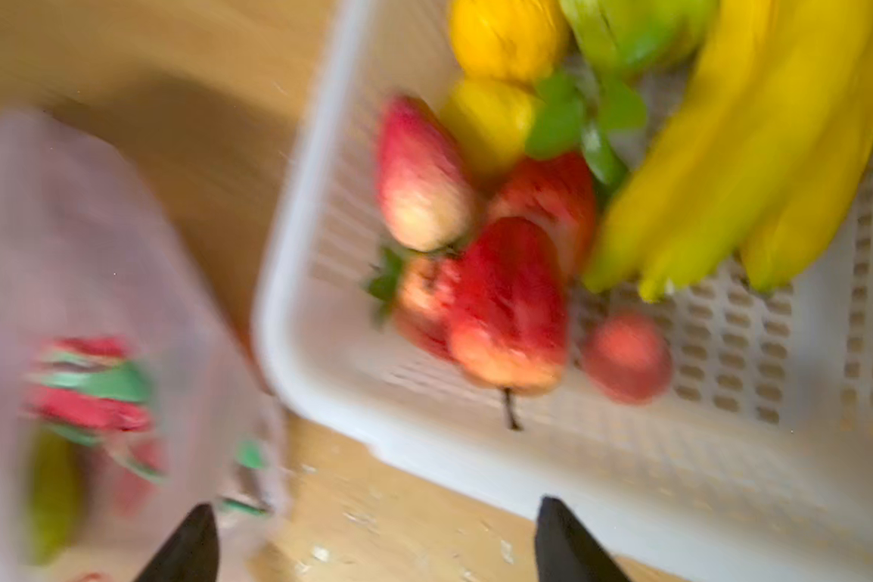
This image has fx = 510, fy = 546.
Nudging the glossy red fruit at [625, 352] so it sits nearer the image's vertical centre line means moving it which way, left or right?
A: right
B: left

B

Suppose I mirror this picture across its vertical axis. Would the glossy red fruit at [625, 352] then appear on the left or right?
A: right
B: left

B

